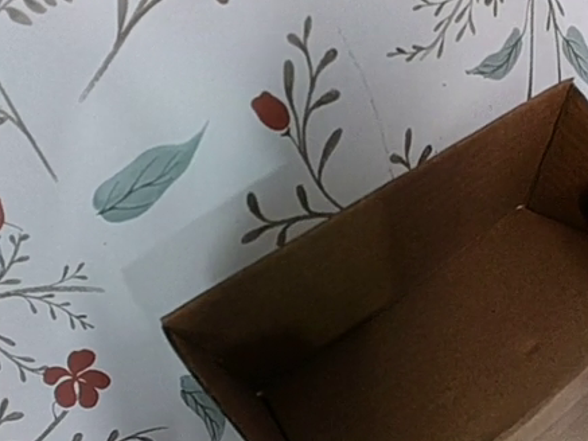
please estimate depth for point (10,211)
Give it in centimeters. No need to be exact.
Approximately 9 cm.
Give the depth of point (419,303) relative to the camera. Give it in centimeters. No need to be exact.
Approximately 12 cm.
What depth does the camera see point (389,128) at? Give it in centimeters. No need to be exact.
Approximately 12 cm.
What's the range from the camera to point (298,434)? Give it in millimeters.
Approximately 103 mm.
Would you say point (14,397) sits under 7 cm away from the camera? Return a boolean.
False
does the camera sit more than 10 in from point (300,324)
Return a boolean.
False
